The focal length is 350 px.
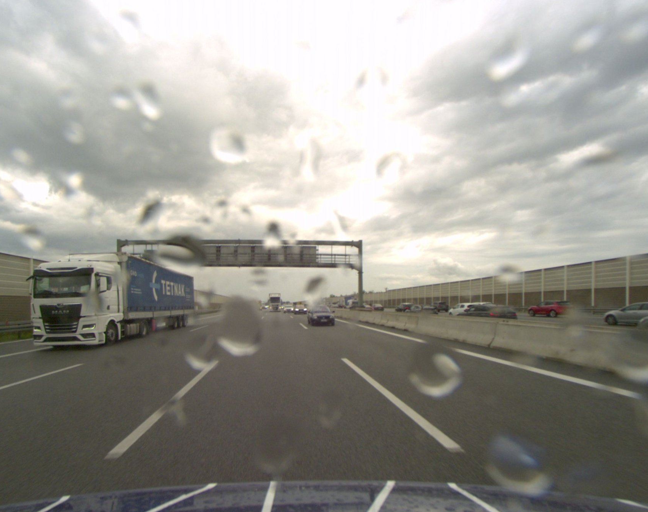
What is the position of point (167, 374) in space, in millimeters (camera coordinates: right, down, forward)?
(-3850, 2853, 7679)

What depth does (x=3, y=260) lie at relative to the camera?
21903 millimetres

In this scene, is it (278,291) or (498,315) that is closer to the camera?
(498,315)

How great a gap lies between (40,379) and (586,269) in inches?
2060

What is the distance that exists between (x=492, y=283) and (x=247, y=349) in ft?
199

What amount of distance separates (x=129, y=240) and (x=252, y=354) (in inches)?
1242

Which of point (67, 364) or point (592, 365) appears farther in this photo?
point (67, 364)

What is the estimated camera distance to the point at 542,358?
946 centimetres

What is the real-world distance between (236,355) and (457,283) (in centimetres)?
7250

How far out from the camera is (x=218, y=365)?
9.03 meters

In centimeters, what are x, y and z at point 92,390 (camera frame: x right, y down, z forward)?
(-472, 269, 614)

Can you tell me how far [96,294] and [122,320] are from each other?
7.53 ft

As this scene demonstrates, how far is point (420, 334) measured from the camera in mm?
16759

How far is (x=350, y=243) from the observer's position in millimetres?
39025

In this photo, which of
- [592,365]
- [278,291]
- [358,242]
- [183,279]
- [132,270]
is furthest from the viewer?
[278,291]

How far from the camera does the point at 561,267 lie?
1915 inches

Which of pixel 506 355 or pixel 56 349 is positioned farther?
pixel 56 349

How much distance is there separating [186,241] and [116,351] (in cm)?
2605

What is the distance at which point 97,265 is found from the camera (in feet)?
41.2

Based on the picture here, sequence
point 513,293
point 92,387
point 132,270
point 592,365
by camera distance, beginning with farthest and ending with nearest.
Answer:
point 513,293
point 132,270
point 592,365
point 92,387

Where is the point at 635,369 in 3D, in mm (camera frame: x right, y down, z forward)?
(5842, 2228, 7319)

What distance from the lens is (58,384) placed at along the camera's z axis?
6.57 meters

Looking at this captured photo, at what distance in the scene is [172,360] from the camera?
32.0ft
